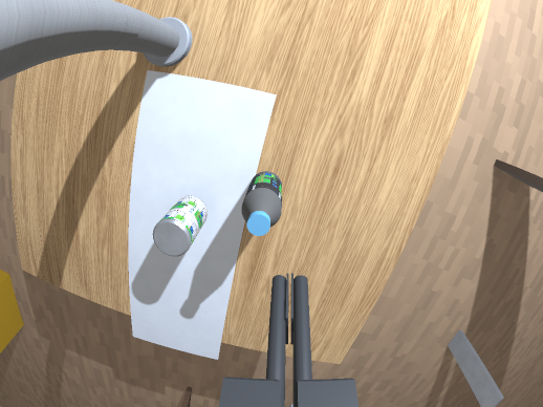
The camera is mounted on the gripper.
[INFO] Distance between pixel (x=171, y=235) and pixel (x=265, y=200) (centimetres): 16.4
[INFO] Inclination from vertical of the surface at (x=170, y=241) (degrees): 90
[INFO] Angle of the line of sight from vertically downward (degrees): 20
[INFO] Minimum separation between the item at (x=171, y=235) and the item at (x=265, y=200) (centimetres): 9.1
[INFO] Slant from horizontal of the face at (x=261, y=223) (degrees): 1
